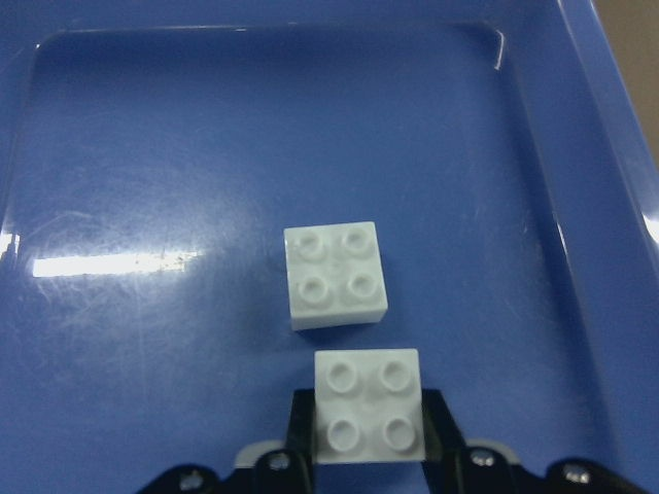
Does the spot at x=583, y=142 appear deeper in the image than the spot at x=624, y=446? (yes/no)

Yes

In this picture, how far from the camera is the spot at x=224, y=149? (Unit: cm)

Approximately 20.1 centimetres.

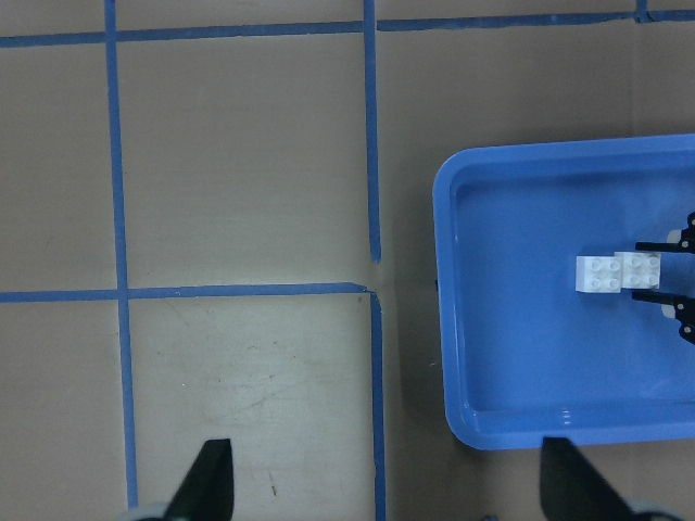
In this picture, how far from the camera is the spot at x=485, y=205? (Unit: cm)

Approximately 46.6 centimetres.

